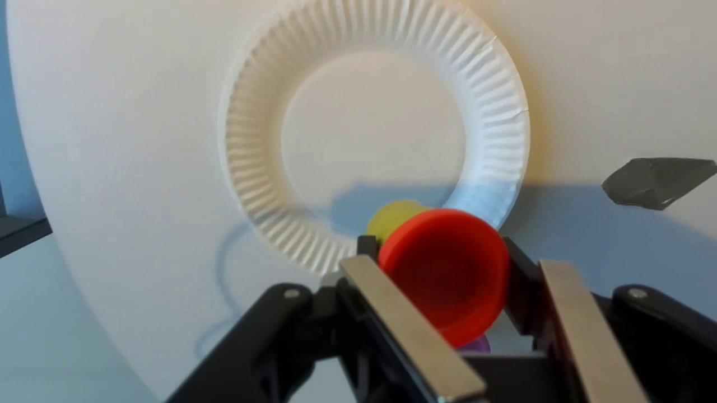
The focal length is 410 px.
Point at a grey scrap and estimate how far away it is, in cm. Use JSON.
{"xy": [653, 181], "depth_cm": 29.4}
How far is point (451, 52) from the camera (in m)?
0.27
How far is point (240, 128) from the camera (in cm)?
30.3
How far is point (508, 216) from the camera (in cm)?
31.8
